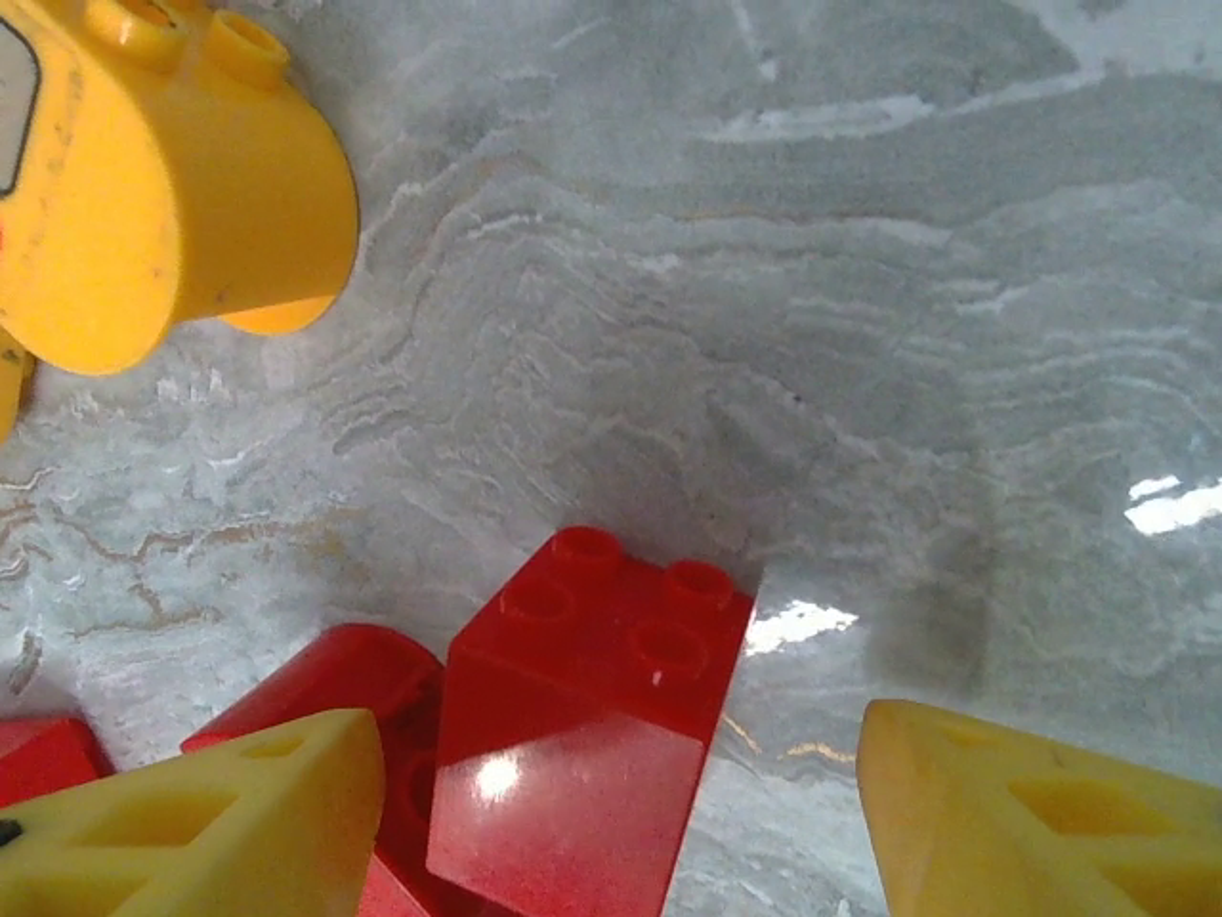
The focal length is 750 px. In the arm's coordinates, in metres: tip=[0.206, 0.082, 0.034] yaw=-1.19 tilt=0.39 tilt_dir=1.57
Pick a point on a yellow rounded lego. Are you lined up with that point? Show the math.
Yellow rounded lego: at (170, 190)
Spot straight below the gripper: (622, 741)
Gap right in the picture ≈ -0.046 m
Gap up in the picture ≈ 0.066 m
Picture right, in the arm's axes = (cos(yaw), sin(yaw)) = (cos(-1.19), sin(-1.19)) = (0.372, -0.928)
Picture up, in the arm's axes = (-sin(yaw), cos(yaw)) = (0.928, 0.372)
Move = gap right * picture right + gap up * picture up = -0.046 * (0.372, -0.928) + 0.066 * (0.928, 0.372) = (0.044, 0.067) m
Goal = tip + move = (0.206, 0.082) + (0.044, 0.067) = (0.250, 0.149) m
Length of the move = sqrt(0.044^2 + 0.067^2) = 0.080 m
Lined up (within 0.02 m)? 0.080 >= 0.02, so no
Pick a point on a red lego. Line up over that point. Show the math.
Red lego: at (592, 707)
Spot straight below the gripper: (622, 741)
Gap right in the picture ≈ 0.000 m
Gap up in the picture ≈ 0.011 m
Picture right, in the arm's axes = (cos(yaw), sin(yaw)) = (cos(-1.19), sin(-1.19)) = (0.372, -0.928)
Picture up, in the arm's axes = (-sin(yaw), cos(yaw)) = (0.928, 0.372)
Move = gap right * picture right + gap up * picture up = 0.000 * (0.372, -0.928) + 0.011 * (0.928, 0.372) = (0.010, 0.004) m
Goal = tip + move = (0.206, 0.082) + (0.010, 0.004) = (0.216, 0.086) m
Length of the move = sqrt(0.010^2 + 0.004^2) = 0.011 m
Lined up already (within 0.02 m)? 0.011 < 0.02, so yes
